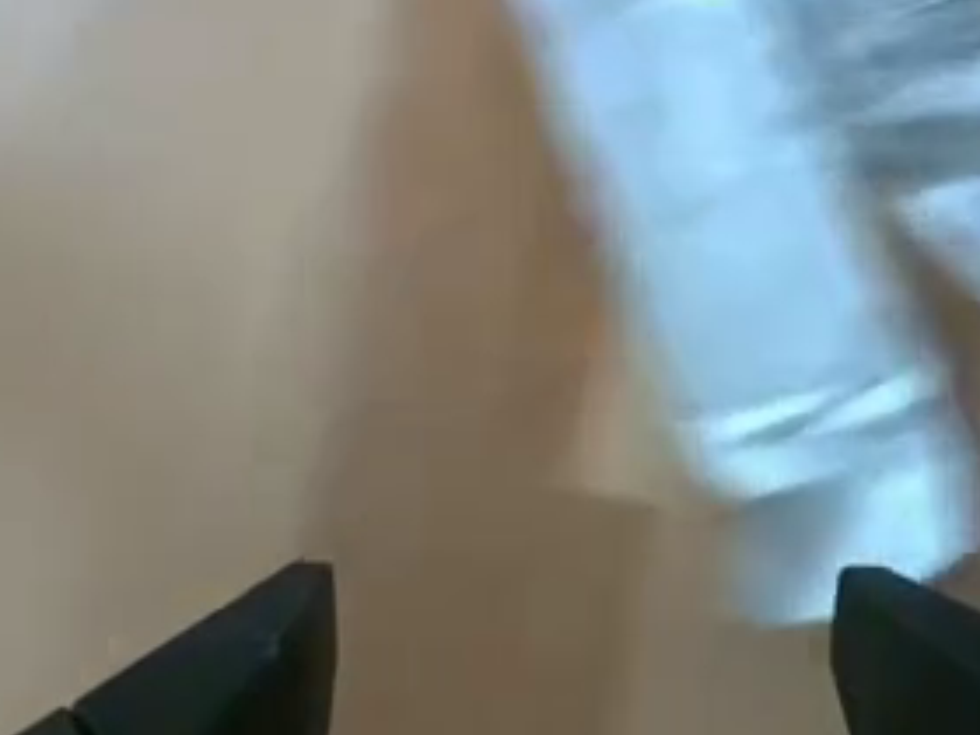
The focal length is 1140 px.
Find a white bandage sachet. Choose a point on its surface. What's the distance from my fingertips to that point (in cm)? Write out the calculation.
Where the fingertips would meet: pixel (583, 634), depth: about 11.0 cm
White bandage sachet: pixel (796, 362), depth: about 12.8 cm
Ahead = object depth - fingertip depth = 12.8 - 11.0 = 1.8 cm
Right of the fingertips: about 2.6 cm
Down from the fingertips: about -2.7 cm
Straight-line distance = sqrt(ahead^2 + right^2 + down^2) = sqrt(1.8^2 + 2.6^2 + (-2.7)^2) = 4.2 cm
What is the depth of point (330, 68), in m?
0.153
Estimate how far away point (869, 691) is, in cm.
9.5
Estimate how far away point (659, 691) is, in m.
0.134
